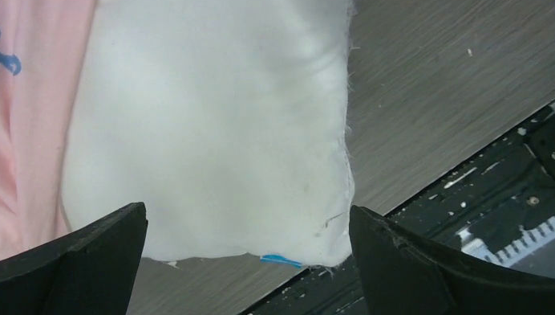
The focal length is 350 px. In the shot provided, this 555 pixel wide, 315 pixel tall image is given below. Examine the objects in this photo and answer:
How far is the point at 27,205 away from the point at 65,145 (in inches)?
2.03

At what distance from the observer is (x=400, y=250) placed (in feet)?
0.323

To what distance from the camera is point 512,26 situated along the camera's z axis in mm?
399

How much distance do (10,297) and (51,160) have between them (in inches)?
7.05

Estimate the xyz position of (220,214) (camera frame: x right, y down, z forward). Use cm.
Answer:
(-4.2, 4.1, 25.0)

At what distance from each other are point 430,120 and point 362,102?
80mm

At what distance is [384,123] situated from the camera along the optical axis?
408 mm

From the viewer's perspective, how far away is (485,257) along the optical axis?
41.7 centimetres

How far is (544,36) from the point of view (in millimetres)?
400

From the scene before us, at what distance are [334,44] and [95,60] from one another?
6.19 inches

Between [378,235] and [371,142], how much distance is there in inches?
12.09

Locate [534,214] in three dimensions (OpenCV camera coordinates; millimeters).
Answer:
(292, 66, 411)

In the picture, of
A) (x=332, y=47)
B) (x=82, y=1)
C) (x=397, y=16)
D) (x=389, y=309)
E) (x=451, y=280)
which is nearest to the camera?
(x=451, y=280)

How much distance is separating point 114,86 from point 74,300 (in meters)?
0.154

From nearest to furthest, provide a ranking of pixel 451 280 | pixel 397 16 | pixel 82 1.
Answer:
pixel 451 280 → pixel 82 1 → pixel 397 16

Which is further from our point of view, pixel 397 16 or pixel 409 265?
pixel 397 16

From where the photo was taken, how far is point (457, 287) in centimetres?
7.2

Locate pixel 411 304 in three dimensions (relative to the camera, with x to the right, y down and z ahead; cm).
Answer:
(3.5, 3.9, 9.2)

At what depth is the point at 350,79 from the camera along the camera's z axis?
1.323 ft

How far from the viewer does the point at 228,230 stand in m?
0.260

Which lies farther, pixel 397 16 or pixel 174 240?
pixel 397 16

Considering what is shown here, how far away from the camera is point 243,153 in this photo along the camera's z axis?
0.783 ft

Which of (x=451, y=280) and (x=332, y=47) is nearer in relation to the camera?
(x=451, y=280)
